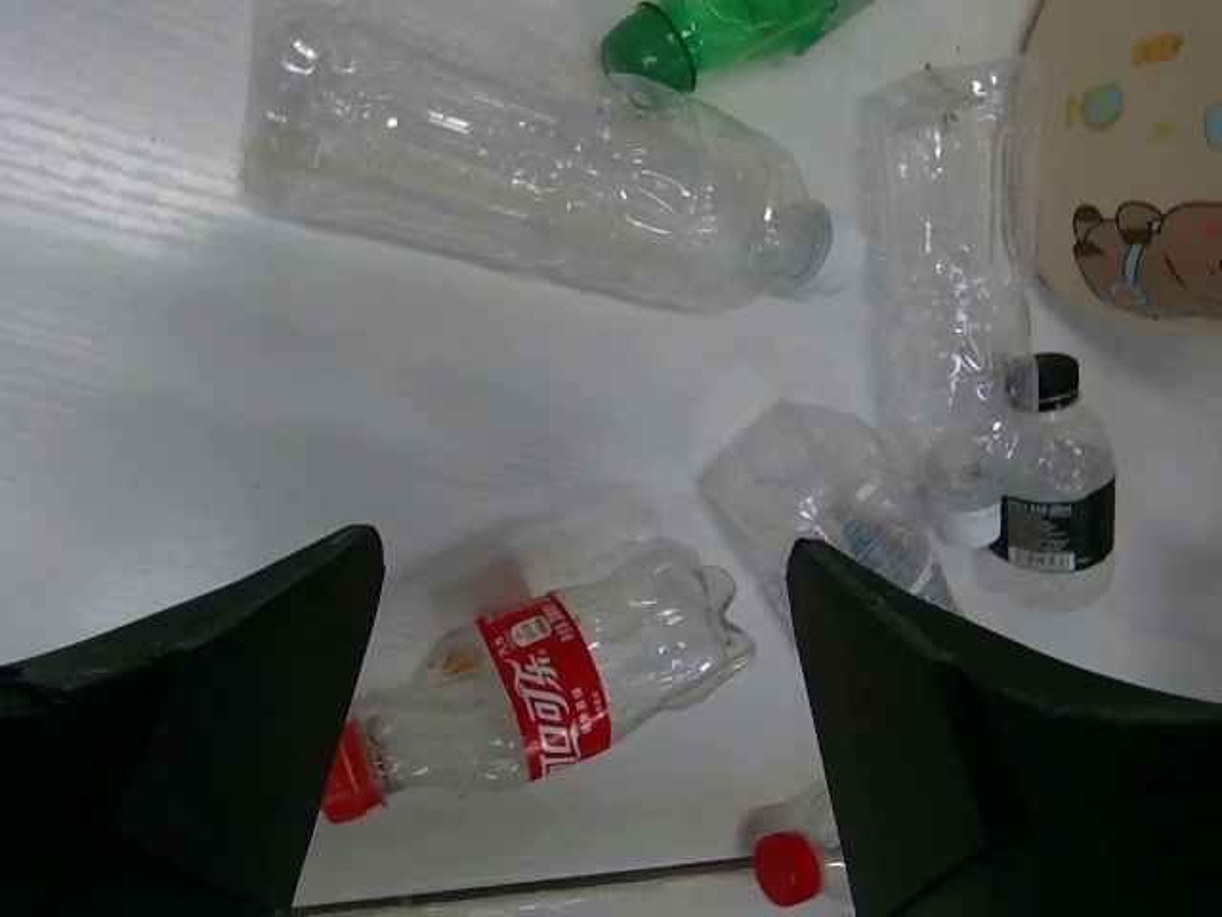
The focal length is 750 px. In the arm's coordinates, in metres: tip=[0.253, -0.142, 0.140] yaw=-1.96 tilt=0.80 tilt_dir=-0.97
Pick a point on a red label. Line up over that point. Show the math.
Red label: pixel (541, 654)
Going straight down, the gripper lands at: (411, 434)
Gap right in the image ≈ 0.028 m
Gap up in the image ≈ -0.072 m
Image right, in the arm's axes = (cos(yaw), sin(yaw)) = (cos(-1.96), sin(-1.96)) = (-0.379, -0.925)
Image up, in the arm's axes = (-sin(yaw), cos(yaw)) = (0.925, -0.379)
Move = gap right · image right + gap up · image up = 0.028 · (-0.379, -0.925) + (-0.072) · (0.925, -0.379) = (-0.077, 0.001) m
Target = tip + move = (0.253, -0.142) + (-0.077, 0.001) = (0.176, -0.141) m
Length of the move = √((-0.077)² + 0.001²) = 0.077 m
Lined up before the move (within 0.02 m)? 0.077 ≥ 0.02, so no
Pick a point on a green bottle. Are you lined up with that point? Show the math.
Green bottle: pixel (673, 39)
Going straight down, the gripper lands at: (411, 434)
Gap right in the image ≈ 0.084 m
Gap up in the image ≈ 0.128 m
Image right, in the arm's axes = (cos(yaw), sin(yaw)) = (cos(-1.96), sin(-1.96)) = (-0.379, -0.925)
Image up, in the arm's axes = (-sin(yaw), cos(yaw)) = (0.925, -0.379)
Move = gap right · image right + gap up · image up = 0.084 · (-0.379, -0.925) + 0.128 · (0.925, -0.379) = (0.087, -0.126) m
Target = tip + move = (0.253, -0.142) + (0.087, -0.126) = (0.340, -0.268) m
Length of the move = √(0.087² + (-0.126)²) = 0.153 m
Lined up (within 0.02 m)? 0.153 ≥ 0.02, so no
